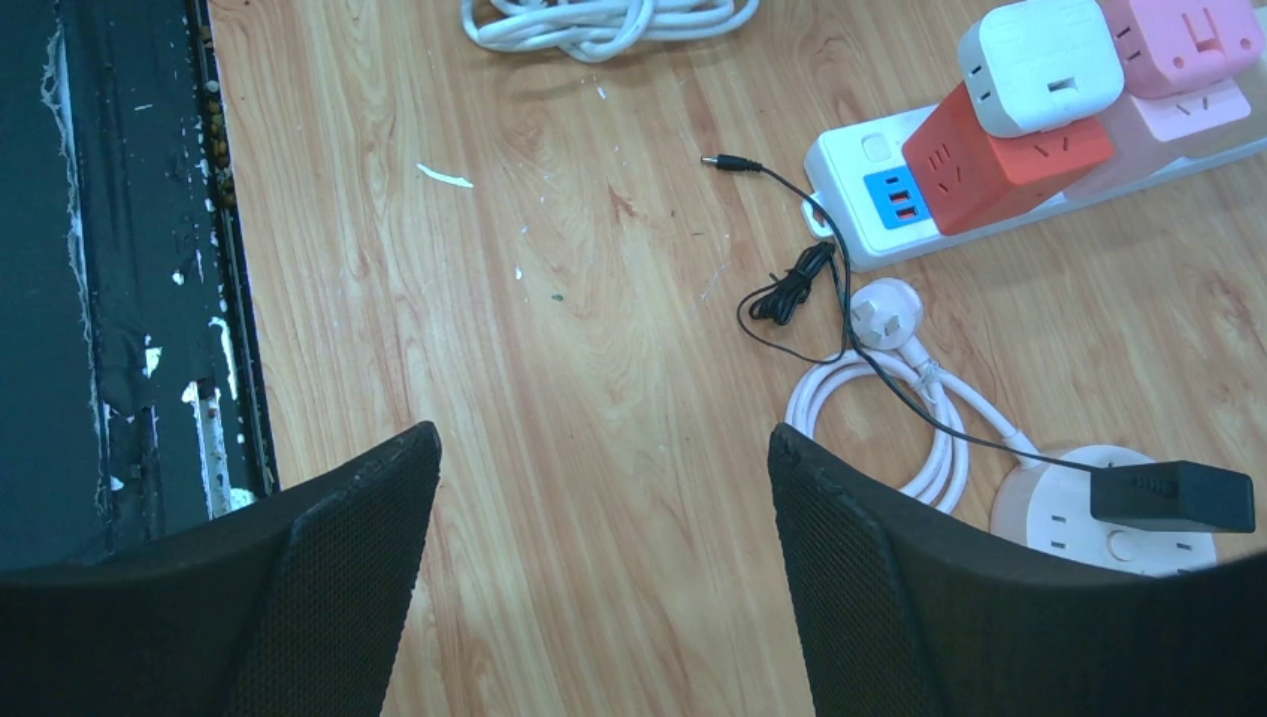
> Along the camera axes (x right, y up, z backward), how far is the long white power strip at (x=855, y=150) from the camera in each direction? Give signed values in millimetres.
[127, 114, -357]
